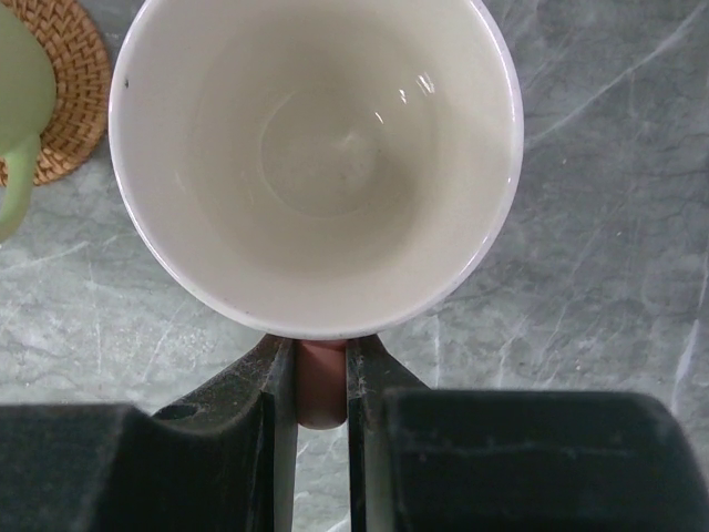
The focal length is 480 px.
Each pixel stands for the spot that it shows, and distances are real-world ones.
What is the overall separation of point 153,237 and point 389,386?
2.11 inches

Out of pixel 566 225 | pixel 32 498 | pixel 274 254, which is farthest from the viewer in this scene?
pixel 566 225

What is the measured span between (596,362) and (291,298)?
19.6 cm

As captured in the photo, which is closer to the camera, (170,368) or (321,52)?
(321,52)

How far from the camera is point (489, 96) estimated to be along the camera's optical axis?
0.327 ft

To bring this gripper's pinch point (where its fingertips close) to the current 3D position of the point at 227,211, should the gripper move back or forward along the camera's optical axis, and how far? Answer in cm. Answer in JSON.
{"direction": "back", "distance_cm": 2.9}

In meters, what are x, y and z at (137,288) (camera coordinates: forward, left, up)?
(0.238, 0.109, -0.011)

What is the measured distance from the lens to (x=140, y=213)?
9.2 centimetres

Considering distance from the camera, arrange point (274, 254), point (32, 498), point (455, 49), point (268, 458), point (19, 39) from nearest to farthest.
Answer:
1. point (32, 498)
2. point (268, 458)
3. point (455, 49)
4. point (274, 254)
5. point (19, 39)

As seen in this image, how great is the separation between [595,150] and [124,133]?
8.31 inches

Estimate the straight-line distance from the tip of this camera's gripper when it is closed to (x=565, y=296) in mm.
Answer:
143

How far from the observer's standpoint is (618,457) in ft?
0.10

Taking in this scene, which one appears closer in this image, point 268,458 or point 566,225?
point 268,458

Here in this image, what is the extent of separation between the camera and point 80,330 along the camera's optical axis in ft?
0.79

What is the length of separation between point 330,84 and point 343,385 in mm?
82

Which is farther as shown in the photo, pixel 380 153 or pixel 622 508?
pixel 380 153

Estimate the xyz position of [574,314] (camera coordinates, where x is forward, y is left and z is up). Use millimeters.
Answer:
(240, -109, -24)

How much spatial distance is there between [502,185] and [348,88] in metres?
0.06

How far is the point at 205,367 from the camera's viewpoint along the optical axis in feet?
0.80

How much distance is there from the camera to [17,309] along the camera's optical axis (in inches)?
9.45

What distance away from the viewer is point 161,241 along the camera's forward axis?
9.5cm

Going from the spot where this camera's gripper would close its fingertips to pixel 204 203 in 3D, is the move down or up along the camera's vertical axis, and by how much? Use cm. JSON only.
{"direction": "up", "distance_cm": 3.3}

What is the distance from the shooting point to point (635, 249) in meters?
0.23

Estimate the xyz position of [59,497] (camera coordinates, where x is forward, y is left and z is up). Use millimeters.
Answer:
(30, 19, -15)

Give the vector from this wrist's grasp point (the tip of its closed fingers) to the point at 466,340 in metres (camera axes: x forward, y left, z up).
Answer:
(0.093, -0.064, -0.019)

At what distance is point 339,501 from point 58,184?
216 millimetres

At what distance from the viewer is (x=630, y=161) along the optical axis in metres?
0.23
